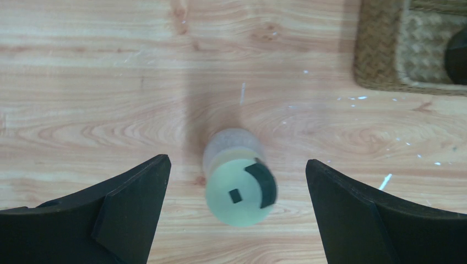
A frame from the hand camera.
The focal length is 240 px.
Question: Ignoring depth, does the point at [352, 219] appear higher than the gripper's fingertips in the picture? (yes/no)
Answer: No

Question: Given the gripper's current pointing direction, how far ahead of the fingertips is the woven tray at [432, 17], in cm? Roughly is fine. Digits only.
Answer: 18

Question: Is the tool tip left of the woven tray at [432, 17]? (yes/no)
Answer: Yes

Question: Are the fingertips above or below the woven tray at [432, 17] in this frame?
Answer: Below

